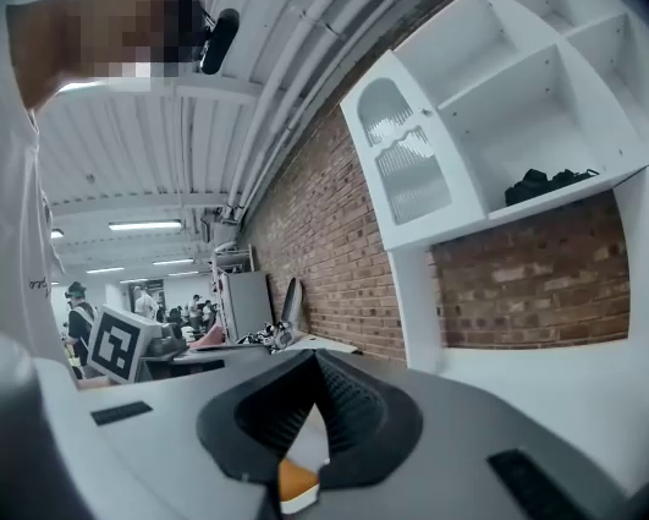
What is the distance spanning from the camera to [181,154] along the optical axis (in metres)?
1.657

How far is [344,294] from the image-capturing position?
1.267 m

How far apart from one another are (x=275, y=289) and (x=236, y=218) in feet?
4.955

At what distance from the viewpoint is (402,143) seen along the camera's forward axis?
0.481 m

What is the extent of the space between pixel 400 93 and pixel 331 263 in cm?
107.5

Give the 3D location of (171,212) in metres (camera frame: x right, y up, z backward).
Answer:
(-2.822, 0.882, -2.737)

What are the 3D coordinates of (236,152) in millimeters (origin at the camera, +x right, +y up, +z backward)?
(-1085, 1346, -1957)

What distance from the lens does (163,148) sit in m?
1.451

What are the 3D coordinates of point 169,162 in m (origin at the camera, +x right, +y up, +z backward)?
(-1.908, 1.215, -1.682)

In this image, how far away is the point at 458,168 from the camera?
36.3 cm

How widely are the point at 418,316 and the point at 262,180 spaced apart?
211.5 centimetres

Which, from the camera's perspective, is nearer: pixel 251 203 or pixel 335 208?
pixel 335 208

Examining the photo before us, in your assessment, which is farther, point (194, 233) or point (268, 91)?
point (194, 233)

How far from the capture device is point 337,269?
1296 millimetres

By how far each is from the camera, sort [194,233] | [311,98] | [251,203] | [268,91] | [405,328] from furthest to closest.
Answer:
[194,233] > [251,203] > [311,98] > [268,91] > [405,328]

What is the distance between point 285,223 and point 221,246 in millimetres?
1452

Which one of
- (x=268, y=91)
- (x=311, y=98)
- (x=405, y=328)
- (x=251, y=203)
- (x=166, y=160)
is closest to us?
(x=405, y=328)

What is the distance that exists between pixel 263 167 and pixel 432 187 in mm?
1891

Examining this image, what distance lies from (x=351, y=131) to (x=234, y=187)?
75.41 inches

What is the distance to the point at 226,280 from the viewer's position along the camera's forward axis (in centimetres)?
212.9

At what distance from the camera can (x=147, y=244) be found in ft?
10.970

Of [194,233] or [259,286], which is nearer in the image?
[259,286]

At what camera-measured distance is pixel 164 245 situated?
3.587m
